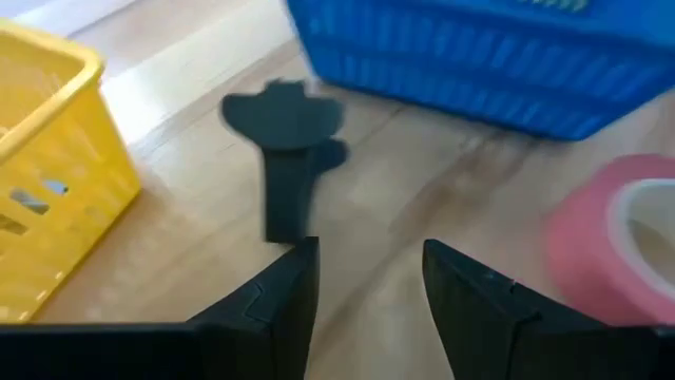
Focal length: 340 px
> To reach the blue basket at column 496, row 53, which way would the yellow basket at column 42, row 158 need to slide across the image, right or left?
right
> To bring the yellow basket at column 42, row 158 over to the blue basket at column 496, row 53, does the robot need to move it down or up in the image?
up
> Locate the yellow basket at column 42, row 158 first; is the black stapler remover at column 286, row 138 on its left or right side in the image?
right
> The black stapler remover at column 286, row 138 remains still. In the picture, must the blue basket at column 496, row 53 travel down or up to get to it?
down
